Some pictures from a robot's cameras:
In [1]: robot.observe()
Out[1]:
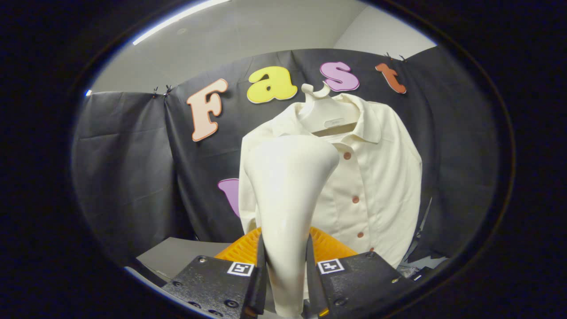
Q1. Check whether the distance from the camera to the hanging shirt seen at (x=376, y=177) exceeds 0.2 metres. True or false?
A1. True

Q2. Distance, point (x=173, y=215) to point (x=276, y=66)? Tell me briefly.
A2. The distance is about 0.958 metres.

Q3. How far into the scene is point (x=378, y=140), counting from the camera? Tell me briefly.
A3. Its depth is about 0.243 metres.

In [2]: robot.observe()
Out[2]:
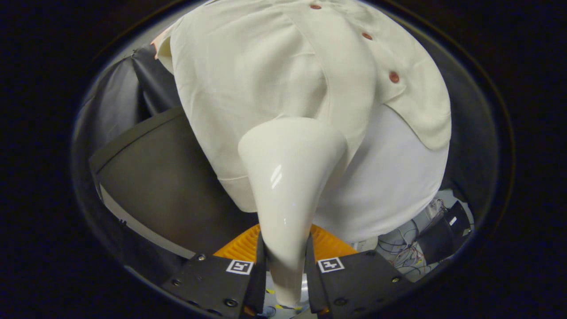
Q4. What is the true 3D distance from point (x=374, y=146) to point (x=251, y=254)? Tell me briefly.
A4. I'd say 0.178 metres.

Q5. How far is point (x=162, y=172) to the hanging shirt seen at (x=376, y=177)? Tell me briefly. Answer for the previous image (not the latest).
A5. Looks like 0.811 metres.

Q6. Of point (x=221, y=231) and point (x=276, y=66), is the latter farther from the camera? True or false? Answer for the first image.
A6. False

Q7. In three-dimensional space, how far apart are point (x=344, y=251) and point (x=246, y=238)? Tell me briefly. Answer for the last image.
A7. About 0.079 metres apart.

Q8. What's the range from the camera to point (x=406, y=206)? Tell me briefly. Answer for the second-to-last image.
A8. Point (x=406, y=206) sits about 0.235 metres away.

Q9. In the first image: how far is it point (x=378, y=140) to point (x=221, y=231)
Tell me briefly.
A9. Straight line: 0.785 metres.

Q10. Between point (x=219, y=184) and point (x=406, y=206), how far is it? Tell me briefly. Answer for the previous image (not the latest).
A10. It's about 0.693 metres.

